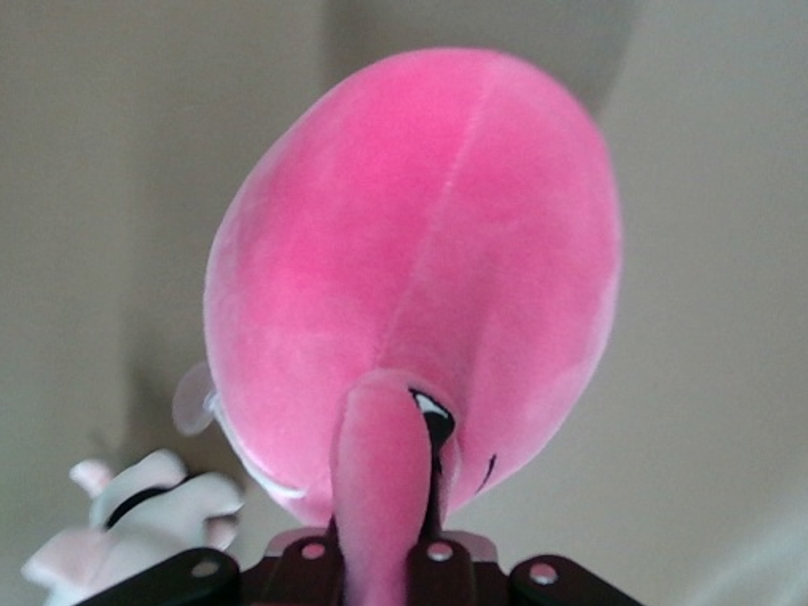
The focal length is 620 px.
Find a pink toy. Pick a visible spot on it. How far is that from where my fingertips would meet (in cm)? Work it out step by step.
Where the fingertips would meet: pixel (391, 533), depth: about 16.4 cm
Pink toy: pixel (416, 254), depth: about 17.6 cm
Ahead = object depth - fingertip depth = 17.6 - 16.4 = 1.2 cm
Right of the fingertips: about 0.7 cm
Down from the fingertips: about -7.5 cm
Total distance = sqrt(ahead^2 + right^2 + down^2) = sqrt(1.2^2 + 0.7^2 + (-7.5)^2) = 7.6 cm
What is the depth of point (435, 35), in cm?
34.5
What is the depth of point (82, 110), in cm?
40.4
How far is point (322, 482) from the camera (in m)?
0.175
